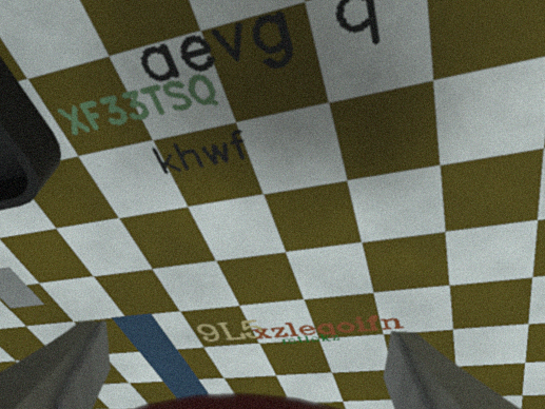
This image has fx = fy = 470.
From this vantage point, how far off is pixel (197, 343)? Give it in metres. It's about 0.288 metres away.
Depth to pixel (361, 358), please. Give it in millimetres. It's roughly 280 millimetres from the lens.
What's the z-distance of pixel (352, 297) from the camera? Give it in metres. 0.244 metres from the camera.
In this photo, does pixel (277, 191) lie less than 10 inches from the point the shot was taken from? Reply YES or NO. YES.
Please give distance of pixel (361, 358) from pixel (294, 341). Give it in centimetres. Close to 4.2 centimetres.
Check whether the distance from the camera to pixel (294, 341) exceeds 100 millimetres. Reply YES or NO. YES.
